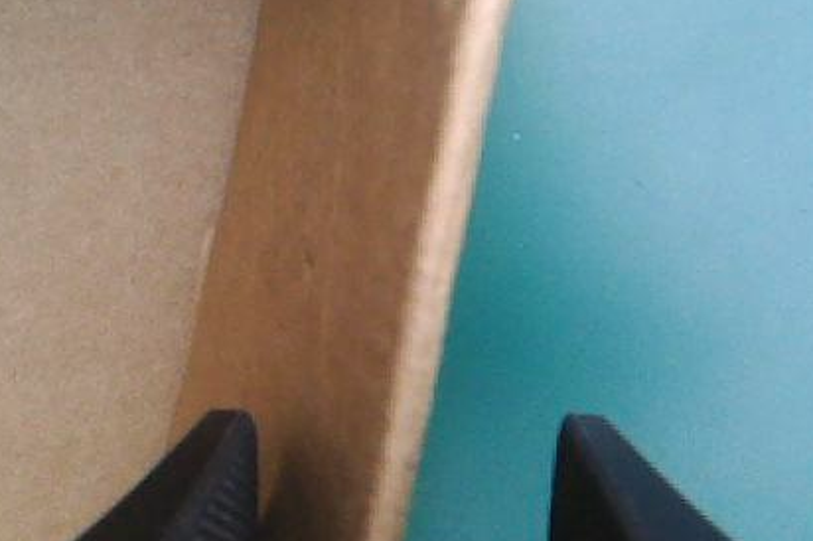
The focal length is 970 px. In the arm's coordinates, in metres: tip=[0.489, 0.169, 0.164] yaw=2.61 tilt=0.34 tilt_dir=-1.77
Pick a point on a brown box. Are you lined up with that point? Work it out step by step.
Brown box: at (127, 93)
Going straight down, the gripper lands at: (405, 483)
Error right in the picture ≈ -0.061 m
Error up in the picture ≈ 0.053 m
Picture right, in the arm's axes = (cos(yaw), sin(yaw)) = (cos(2.61), sin(2.61)) = (-0.862, 0.507)
Picture up, in the arm's axes = (-sin(yaw), cos(yaw)) = (-0.507, -0.862)
Move = error right × picture right + error up × picture up = -0.061 × (-0.862, 0.507) + 0.053 × (-0.507, -0.862) = (0.026, -0.077) m
Target = tip + move = (0.489, 0.169) + (0.026, -0.077) = (0.515, 0.092) m
Length of the move = √(0.026² + (-0.077)²) = 0.081 m
Lined up (within 0.02 m)? 0.081 ≥ 0.02, so no
